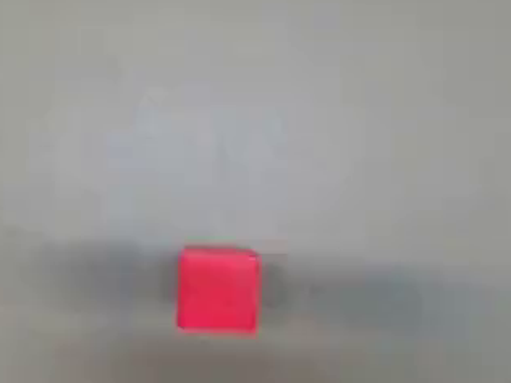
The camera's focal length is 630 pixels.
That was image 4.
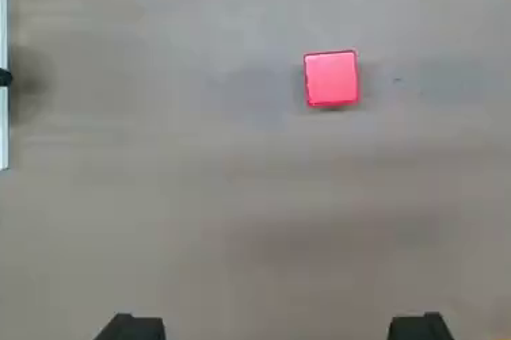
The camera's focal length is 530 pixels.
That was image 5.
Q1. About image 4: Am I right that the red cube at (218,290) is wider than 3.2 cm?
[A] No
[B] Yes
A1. B

